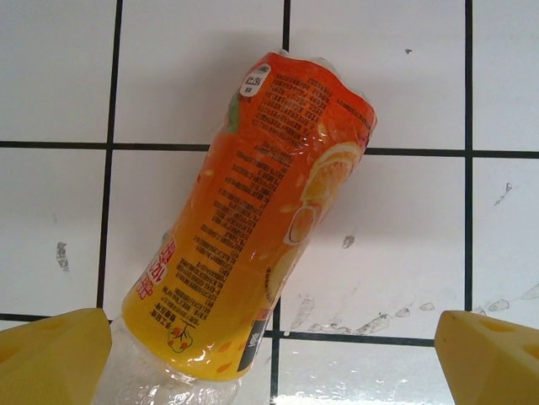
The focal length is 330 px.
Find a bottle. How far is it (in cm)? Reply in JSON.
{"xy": [188, 331], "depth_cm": 12.1}
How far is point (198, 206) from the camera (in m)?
0.13
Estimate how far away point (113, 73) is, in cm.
19.4
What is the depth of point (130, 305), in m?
0.13
